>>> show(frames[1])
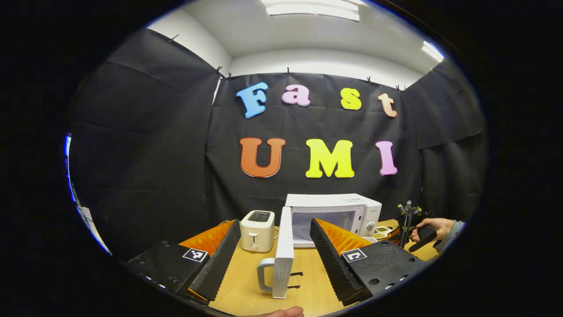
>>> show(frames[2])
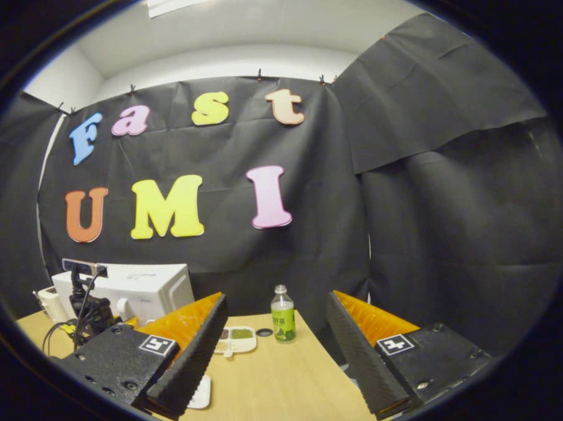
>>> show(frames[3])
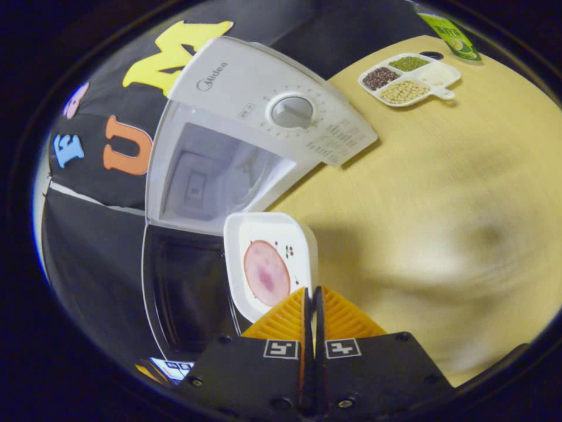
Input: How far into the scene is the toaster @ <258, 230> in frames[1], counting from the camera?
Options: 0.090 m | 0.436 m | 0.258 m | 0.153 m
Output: 0.436 m
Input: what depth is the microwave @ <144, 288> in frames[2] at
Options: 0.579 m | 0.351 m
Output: 0.351 m
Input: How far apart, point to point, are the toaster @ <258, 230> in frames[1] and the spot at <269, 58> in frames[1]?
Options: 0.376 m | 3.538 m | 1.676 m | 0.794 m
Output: 1.676 m
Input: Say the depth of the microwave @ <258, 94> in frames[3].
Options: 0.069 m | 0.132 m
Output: 0.132 m
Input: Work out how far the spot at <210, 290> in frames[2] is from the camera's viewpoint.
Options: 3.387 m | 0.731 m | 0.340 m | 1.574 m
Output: 0.731 m
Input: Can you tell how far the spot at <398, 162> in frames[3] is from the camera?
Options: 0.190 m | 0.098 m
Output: 0.190 m
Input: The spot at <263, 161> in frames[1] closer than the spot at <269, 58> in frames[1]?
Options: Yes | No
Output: Yes
